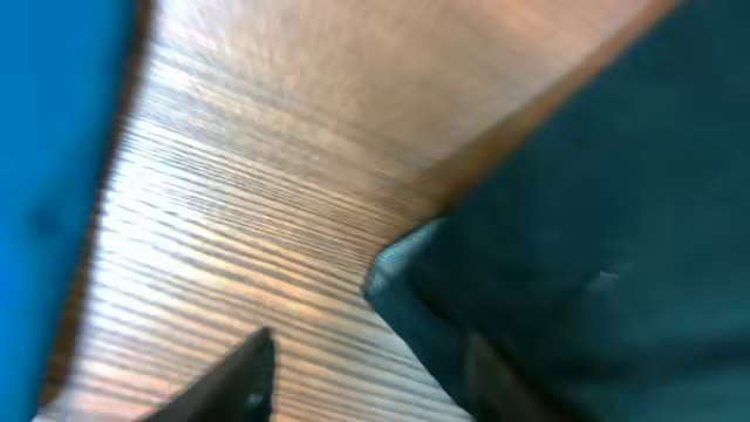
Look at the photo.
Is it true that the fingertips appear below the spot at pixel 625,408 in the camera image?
No.
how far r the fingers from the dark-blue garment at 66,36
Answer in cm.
13.0 cm.
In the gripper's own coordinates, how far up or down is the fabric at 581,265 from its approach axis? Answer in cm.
Down: 3.5 cm.
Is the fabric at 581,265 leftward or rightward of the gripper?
Right.
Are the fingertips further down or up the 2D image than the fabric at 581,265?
Down.
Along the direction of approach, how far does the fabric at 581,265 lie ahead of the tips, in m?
0.088 m.
